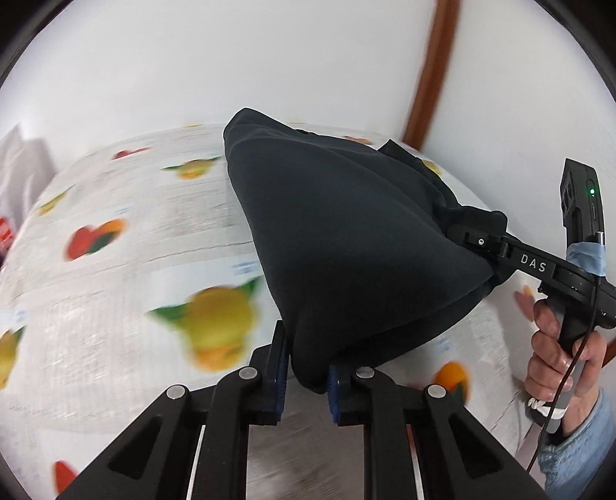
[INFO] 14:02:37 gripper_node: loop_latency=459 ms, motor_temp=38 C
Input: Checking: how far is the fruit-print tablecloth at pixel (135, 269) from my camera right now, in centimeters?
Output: From the lens, the fruit-print tablecloth at pixel (135, 269) is about 15.5 cm away.
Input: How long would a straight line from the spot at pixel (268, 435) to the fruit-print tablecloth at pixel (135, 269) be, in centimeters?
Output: The distance from the spot at pixel (268, 435) to the fruit-print tablecloth at pixel (135, 269) is 15.6 cm.
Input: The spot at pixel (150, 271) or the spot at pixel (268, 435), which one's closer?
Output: Between the spot at pixel (268, 435) and the spot at pixel (150, 271), the one that comes first in depth is the spot at pixel (268, 435).
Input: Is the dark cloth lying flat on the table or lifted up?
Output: Lifted up
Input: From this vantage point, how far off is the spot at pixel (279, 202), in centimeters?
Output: From the viewpoint of this photo, the spot at pixel (279, 202) is 14.2 cm away.
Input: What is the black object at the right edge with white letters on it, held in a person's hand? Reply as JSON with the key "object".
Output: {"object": "hand-held gripper"}
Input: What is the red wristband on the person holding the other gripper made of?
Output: The wristband is white, not red; its material isn't clear.
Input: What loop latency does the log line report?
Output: 459 ms
